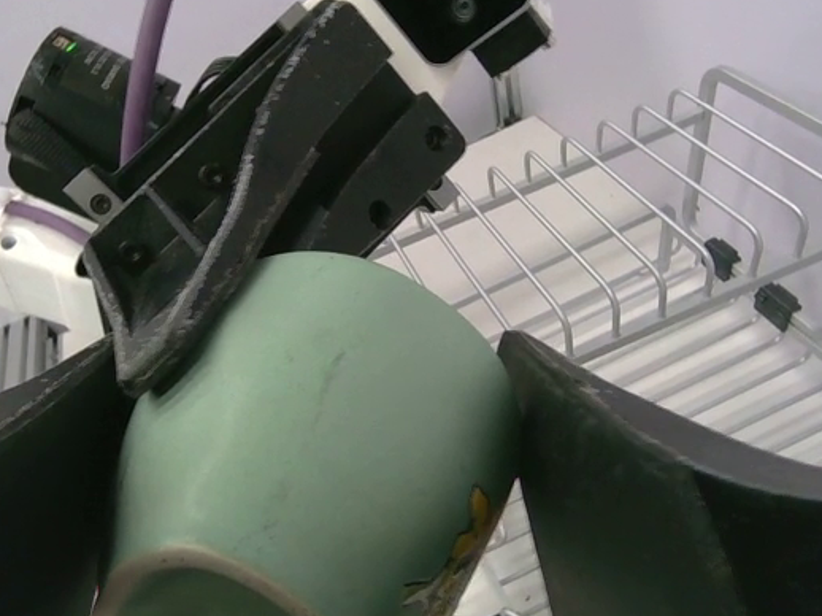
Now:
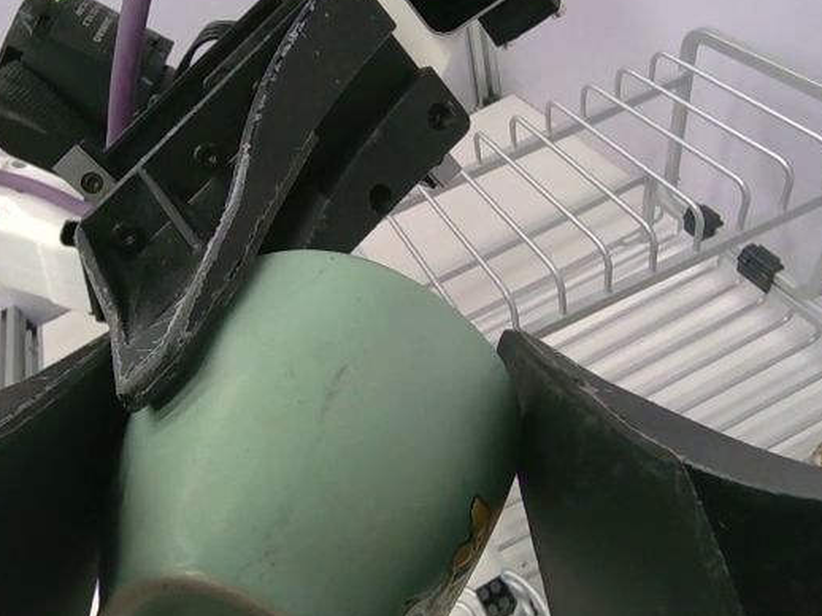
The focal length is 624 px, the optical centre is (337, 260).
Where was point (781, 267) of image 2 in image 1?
[798, 307]
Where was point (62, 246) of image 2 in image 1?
[77, 277]
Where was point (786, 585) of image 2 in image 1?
on the gripper
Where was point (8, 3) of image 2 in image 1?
[40, 26]
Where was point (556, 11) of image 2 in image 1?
moved
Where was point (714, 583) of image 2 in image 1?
on the gripper
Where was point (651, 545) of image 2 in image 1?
on the gripper
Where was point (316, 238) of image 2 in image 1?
moved
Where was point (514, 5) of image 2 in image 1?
moved
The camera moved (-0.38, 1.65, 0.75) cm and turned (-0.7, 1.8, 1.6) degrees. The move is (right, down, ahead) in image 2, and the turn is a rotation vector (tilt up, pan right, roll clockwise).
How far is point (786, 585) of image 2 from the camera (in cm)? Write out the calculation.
Same point in image 1: it moves with the camera, so can't triangulate
Depth by eye ≈ 5.7 cm
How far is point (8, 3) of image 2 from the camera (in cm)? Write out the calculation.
Same point in image 1: (40, 26)
Lens distortion: small
Corrected for the turn = (40, 26) rotated by (0.7, -1.8, -1.6) degrees = (7, 22)
Shift in y = 22 - 3 = 19 px
Pixels from centre = 22 - 260 = -238 px
Depth = (focal length * move down - pixels from centre * move ahead) / shift = (624 * 1.65 - (-238) * 0.75) / 19 = (1029.6 - (-178.5)) / 19 = 1208.1 / 19 = 63.6 cm
